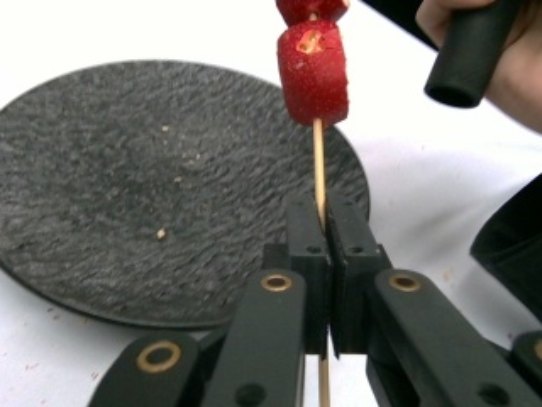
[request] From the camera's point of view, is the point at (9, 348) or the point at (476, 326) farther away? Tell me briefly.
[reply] The point at (476, 326) is more distant.
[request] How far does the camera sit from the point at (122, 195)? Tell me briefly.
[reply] Roughly 8 inches.
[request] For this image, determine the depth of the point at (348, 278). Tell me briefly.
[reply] Its depth is about 3 inches.
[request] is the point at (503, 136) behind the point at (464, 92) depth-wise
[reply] yes
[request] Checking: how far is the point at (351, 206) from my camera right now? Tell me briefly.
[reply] Approximately 4 inches.
